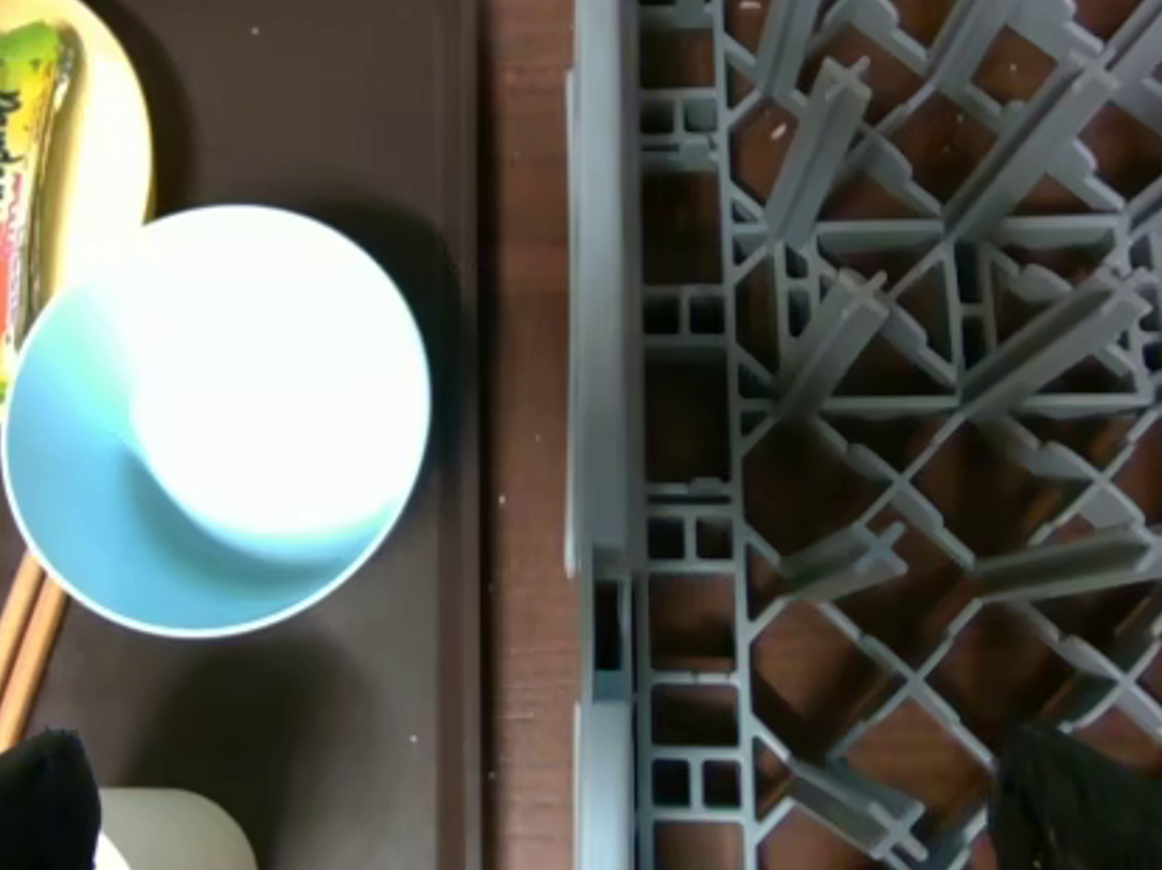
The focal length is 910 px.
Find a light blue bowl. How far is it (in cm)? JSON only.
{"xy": [217, 391], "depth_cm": 28.9}
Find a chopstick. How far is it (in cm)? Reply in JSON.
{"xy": [23, 632], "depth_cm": 27.8}
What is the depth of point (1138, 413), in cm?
25.7
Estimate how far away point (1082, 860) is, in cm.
8.1
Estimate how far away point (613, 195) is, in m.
0.192
